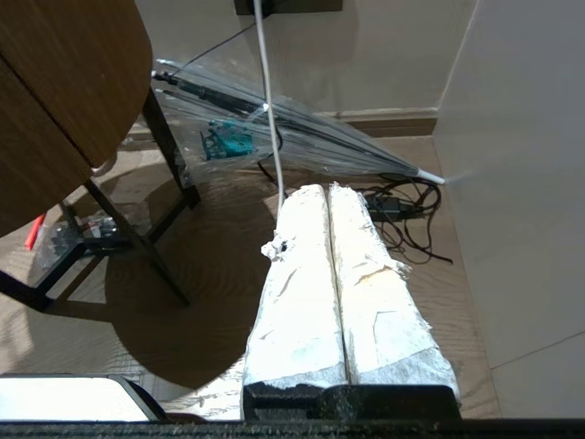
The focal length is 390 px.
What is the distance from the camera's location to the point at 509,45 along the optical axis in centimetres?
53.4

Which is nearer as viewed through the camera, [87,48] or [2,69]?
[2,69]

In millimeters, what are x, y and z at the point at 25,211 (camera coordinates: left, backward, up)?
(217, -315, 7)

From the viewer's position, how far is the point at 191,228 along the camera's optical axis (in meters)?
0.800

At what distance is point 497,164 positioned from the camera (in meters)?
0.585

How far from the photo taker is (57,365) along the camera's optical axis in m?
0.690

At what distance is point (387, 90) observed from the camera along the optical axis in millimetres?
792

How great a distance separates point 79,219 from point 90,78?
590mm

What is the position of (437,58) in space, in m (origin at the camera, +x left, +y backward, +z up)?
(-0.266, -0.721, 0.295)

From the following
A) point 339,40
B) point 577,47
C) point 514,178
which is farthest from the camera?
point 339,40

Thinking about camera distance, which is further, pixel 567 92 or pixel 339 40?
pixel 339 40

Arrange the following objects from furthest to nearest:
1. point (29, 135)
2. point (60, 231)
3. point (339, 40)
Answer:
point (60, 231) > point (339, 40) > point (29, 135)

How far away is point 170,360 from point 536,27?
0.727m

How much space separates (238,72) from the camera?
0.733m

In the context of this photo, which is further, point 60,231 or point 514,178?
point 60,231

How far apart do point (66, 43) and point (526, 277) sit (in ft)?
1.860

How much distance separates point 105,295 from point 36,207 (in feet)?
1.547

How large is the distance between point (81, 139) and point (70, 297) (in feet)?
1.746

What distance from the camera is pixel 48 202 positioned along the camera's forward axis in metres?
0.327

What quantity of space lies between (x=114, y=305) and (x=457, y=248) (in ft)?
2.154

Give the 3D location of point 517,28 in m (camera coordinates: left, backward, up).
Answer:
(-0.296, -0.513, 0.251)

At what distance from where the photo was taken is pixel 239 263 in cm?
75.7

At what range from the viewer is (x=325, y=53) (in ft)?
2.326
